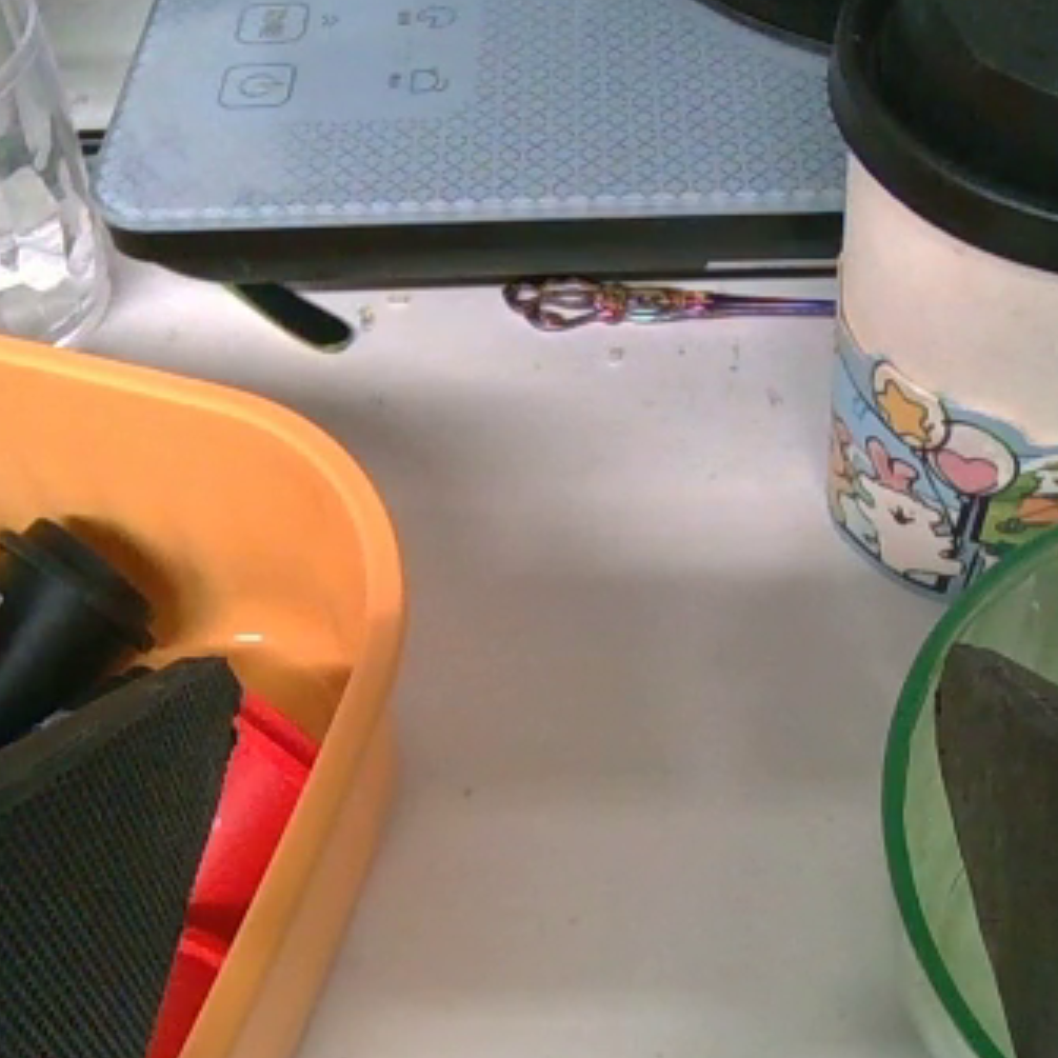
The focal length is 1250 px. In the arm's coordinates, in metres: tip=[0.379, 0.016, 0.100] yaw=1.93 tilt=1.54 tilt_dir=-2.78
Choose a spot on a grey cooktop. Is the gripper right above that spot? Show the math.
Grey cooktop: pixel (408, 33)
Going straight down, the gripper lands at: (578, 959)
Offset right in the picture ≈ -0.040 m
Offset up in the picture ≈ 0.206 m
Picture right, in the arm's axes = (cos(yaw), sin(yaw)) = (cos(1.93), sin(1.93)) = (-0.352, 0.936)
Picture up, in the arm's axes = (-sin(yaw), cos(yaw)) = (-0.936, -0.352)
Move = offset right × picture right + offset up × picture up = -0.040 × (-0.352, 0.936) + 0.206 × (-0.936, -0.352) = (-0.179, -0.110) m
New position = tip + move = (0.379, 0.016) + (-0.179, -0.110) = (0.200, -0.094) m
Length of the move = √((-0.179)² + (-0.110)²) = 0.210 m
Lined up (within 0.02 m)? 0.210 ≥ 0.02, so no
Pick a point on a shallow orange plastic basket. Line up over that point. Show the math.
Shallow orange plastic basket: pixel (241, 516)
Going straight down, the gripper lands at: (578, 959)
Offset right in the picture ≈ -0.063 m
Offset up in the picture ≈ 0.069 m
Picture right, in the arm's axes = (cos(yaw), sin(yaw)) = (cos(1.93), sin(1.93)) = (-0.352, 0.936)
Picture up, in the arm's axes = (-sin(yaw), cos(yaw)) = (-0.936, -0.352)
Move = offset right × picture right + offset up × picture up = -0.063 × (-0.352, 0.936) + 0.069 × (-0.936, -0.352) = (-0.042, -0.083) m
New position = tip + move = (0.379, 0.016) + (-0.042, -0.083) = (0.337, -0.067) m
Length of the move = √((-0.042)² + (-0.083)²) = 0.093 m
Lined up already (within 0.02 m)? 0.093 ≥ 0.02, so no
